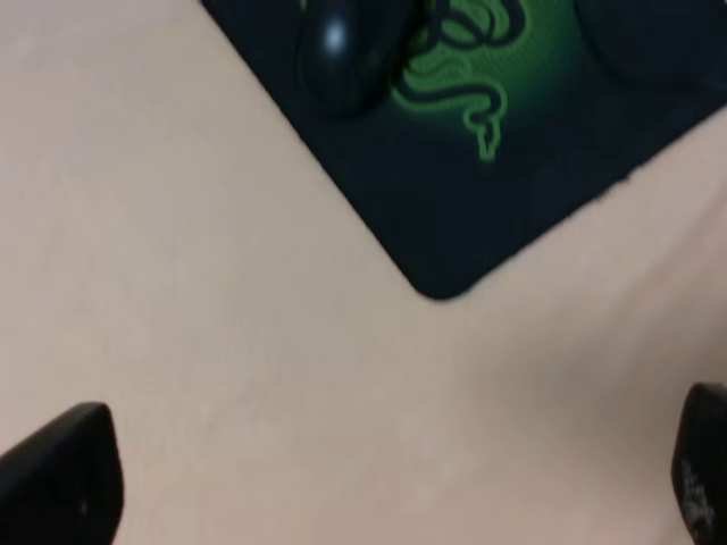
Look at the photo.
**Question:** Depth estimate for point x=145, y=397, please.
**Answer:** ~40.4 centimetres.

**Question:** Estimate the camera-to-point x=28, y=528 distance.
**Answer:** ~8.5 centimetres.

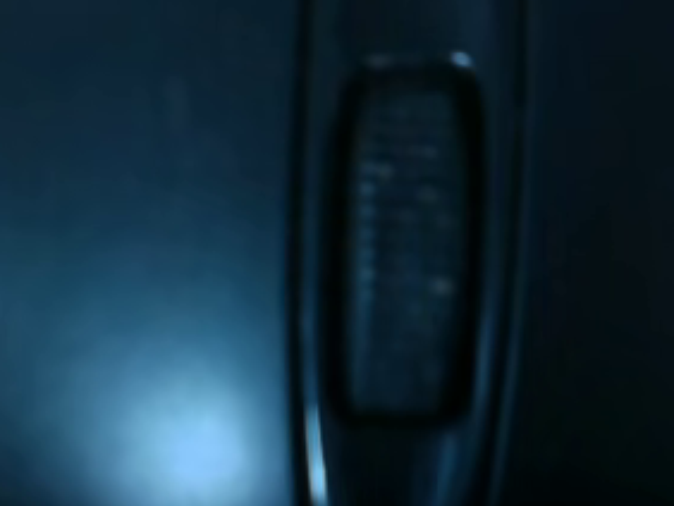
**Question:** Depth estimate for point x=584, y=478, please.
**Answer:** ~8.4 centimetres.

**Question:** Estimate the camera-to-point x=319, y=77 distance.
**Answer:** ~8.3 centimetres.

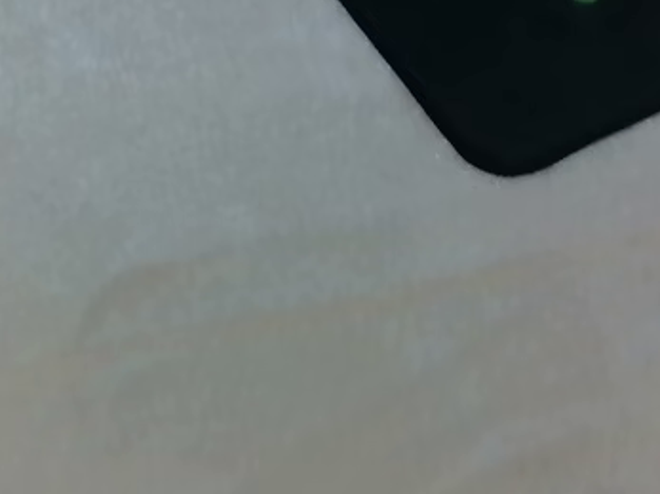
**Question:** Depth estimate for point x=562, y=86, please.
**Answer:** ~44.5 centimetres.

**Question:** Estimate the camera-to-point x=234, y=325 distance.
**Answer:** ~38.6 centimetres.

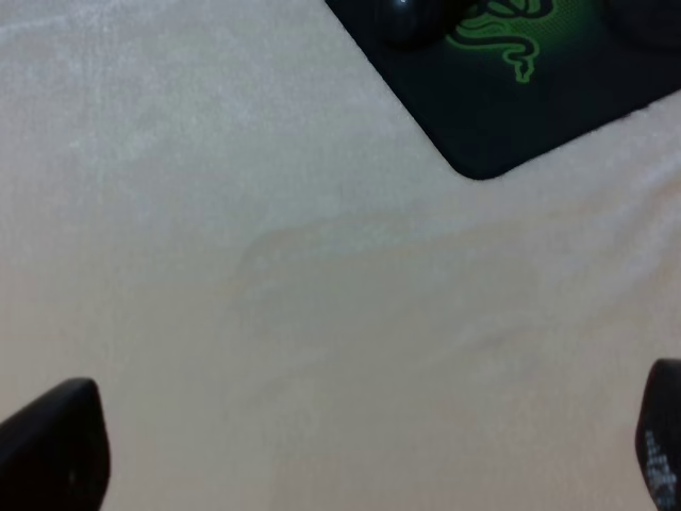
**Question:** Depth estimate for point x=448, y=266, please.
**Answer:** ~38.6 centimetres.

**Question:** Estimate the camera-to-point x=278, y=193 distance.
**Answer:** ~41.5 centimetres.

